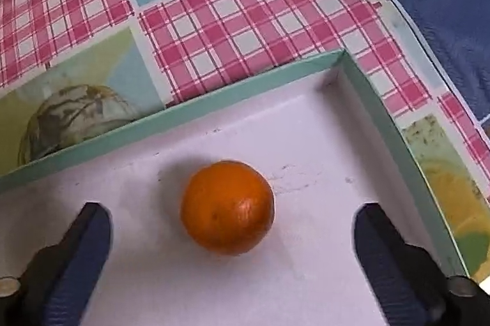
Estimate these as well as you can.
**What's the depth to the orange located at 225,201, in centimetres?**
15.0

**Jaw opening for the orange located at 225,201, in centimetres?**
3.7

